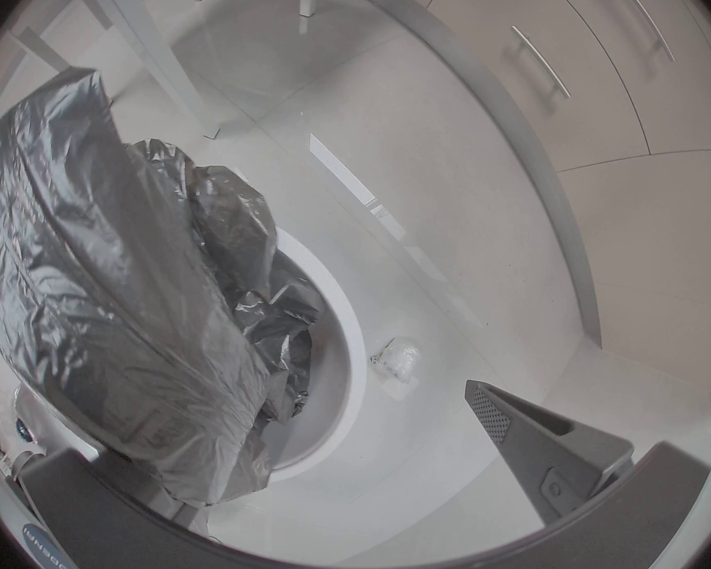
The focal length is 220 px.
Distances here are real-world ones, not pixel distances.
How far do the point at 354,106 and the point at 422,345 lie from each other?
1.625ft

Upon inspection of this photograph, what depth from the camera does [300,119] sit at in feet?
1.015

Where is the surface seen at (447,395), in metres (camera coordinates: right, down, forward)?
(0.233, 0.285, 0.487)

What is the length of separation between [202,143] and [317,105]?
21.4cm

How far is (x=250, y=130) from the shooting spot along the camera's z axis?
29.4 cm

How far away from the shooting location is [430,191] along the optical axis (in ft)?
1.258

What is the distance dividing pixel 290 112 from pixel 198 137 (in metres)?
0.168

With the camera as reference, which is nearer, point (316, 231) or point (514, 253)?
point (316, 231)

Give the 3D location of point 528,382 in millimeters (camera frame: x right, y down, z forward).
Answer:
(589, 339, 572)

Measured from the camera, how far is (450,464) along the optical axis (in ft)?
1.825

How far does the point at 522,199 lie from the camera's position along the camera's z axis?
1.452 ft

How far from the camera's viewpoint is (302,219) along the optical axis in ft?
1.121

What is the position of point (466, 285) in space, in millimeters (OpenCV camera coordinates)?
(244, 3, 439)

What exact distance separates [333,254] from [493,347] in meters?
0.474

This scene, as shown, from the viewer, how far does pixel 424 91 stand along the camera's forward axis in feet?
1.128

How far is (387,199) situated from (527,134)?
38.3 centimetres

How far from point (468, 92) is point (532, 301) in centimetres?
57.9

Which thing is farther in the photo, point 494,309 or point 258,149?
point 494,309

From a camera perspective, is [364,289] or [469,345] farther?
[469,345]

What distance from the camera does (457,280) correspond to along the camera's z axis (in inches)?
16.96

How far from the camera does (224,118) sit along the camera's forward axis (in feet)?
0.913
